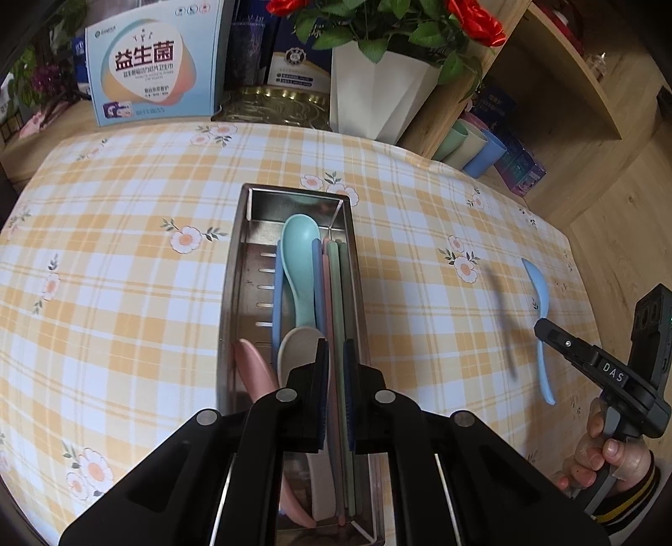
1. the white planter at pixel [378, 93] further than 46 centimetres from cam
No
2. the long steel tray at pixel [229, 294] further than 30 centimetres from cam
No
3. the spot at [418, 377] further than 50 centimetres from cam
No
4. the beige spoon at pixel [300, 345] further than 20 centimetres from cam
No
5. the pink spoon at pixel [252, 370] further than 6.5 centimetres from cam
Yes
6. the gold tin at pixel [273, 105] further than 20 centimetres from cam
Yes
